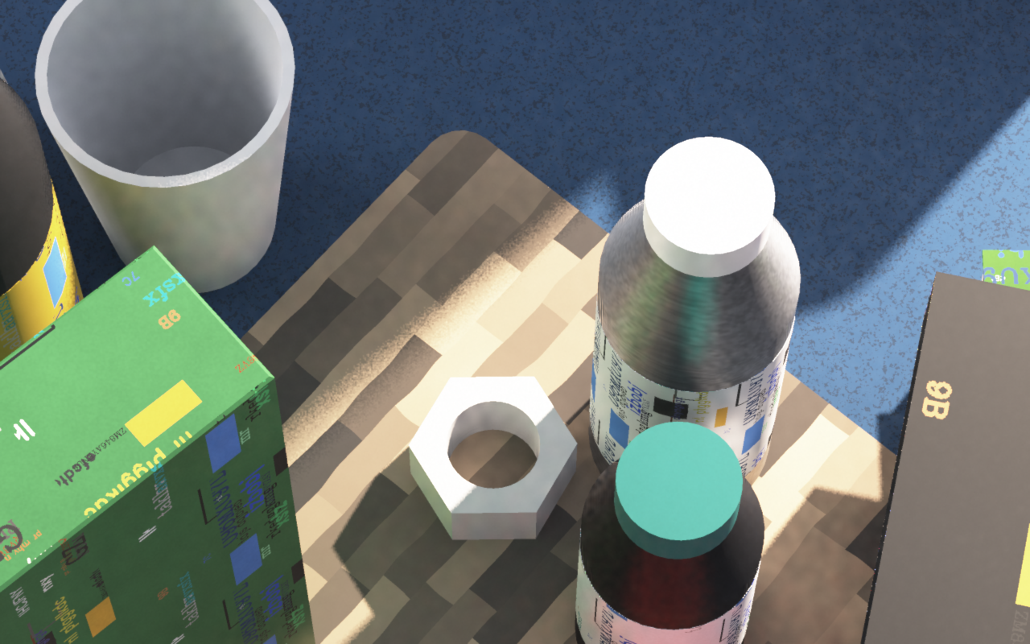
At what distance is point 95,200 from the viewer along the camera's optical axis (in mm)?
899

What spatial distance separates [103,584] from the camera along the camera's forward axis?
76.2 centimetres

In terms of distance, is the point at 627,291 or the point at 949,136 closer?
the point at 627,291

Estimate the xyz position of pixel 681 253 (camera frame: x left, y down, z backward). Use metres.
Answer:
(-0.038, -0.016, -0.796)

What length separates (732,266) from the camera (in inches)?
31.53

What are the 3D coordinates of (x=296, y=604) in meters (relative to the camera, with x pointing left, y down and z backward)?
(0.055, 0.071, -0.870)

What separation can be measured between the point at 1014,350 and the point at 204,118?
0.23 metres

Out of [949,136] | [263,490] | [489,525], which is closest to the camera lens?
[263,490]

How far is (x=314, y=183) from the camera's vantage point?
0.96 metres

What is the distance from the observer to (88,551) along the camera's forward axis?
2.428ft

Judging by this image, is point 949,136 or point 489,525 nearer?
point 489,525

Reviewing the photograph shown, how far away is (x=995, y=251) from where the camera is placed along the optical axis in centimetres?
91.7

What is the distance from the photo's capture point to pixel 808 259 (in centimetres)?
95.5

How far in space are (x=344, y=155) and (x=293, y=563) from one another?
0.16m

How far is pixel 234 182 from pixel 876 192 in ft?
0.63

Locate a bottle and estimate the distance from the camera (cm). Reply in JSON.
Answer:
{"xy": [694, 306], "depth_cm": 81.5}

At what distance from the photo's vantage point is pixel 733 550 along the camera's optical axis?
82.9 centimetres

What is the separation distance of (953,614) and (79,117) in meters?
0.26
